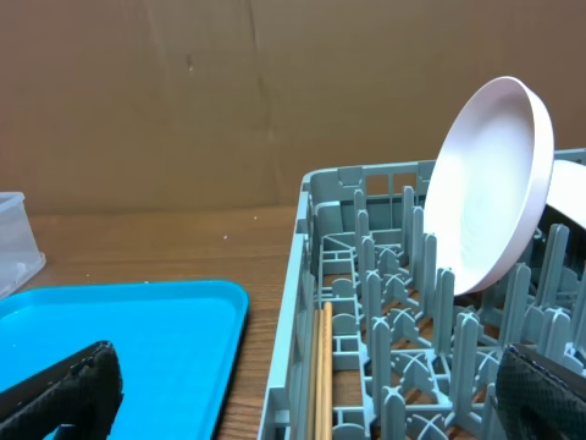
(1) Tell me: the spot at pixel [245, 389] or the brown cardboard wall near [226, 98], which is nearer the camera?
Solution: The spot at pixel [245, 389].
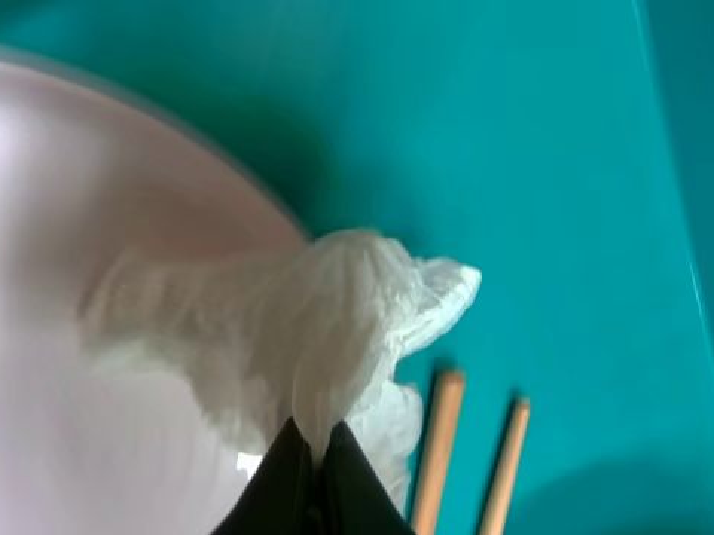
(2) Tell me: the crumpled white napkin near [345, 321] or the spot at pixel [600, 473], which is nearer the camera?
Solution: The crumpled white napkin near [345, 321].
